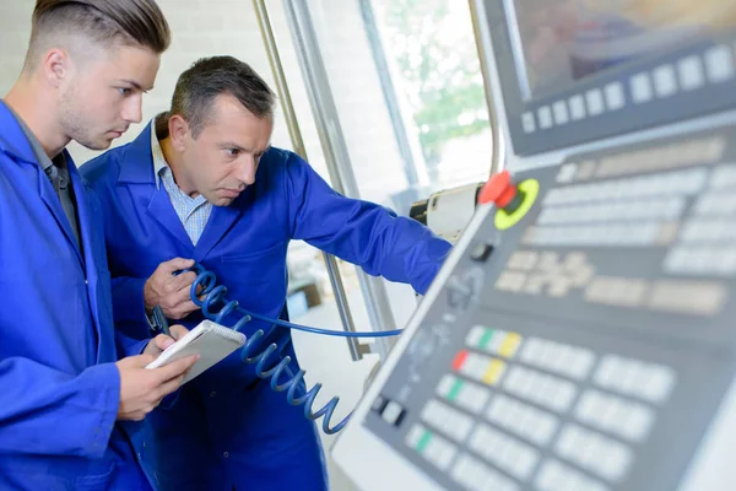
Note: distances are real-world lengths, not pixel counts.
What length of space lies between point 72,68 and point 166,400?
710 mm

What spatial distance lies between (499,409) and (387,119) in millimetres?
2017

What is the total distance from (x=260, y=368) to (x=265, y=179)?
476 millimetres

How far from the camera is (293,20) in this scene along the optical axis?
1.73 m

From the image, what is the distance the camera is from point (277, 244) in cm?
140

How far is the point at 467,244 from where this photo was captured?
611 mm

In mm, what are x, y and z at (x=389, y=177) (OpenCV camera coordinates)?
(84, -267, 2229)

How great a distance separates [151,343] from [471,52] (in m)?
1.71

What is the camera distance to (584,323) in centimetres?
42

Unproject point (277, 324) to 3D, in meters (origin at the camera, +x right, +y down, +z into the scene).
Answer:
(-0.22, 0.19, 1.39)

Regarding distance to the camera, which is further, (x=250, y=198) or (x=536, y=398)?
(x=250, y=198)

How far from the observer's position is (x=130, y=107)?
1.05 meters

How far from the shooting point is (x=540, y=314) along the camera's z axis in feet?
1.51

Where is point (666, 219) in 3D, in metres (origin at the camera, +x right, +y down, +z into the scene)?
(0.22, -0.02, 0.42)

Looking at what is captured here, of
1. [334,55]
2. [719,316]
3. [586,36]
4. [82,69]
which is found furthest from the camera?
[334,55]

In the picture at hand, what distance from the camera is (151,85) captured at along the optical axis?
1.10 metres

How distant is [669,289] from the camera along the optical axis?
0.38 meters

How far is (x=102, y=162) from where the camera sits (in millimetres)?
1396

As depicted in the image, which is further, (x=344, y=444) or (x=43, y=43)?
(x=43, y=43)

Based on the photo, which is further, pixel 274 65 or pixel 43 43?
pixel 274 65

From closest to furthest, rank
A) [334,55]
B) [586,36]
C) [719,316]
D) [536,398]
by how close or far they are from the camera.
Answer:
1. [719,316]
2. [536,398]
3. [586,36]
4. [334,55]

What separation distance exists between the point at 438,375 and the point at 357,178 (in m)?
1.48

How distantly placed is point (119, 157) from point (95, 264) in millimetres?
469
